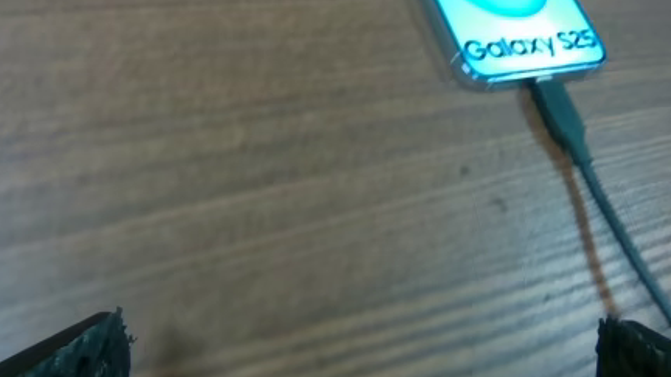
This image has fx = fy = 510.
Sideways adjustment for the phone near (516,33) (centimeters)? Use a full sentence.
The arm's lateral step to align the jaws with the phone near (516,33) is 5.5 cm to the right.
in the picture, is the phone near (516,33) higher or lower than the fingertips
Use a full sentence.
The phone near (516,33) is higher in the picture.
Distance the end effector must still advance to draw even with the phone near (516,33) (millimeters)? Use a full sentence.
In the gripper's forward direction, the gap from the tips to the phone near (516,33) measures 125 mm.
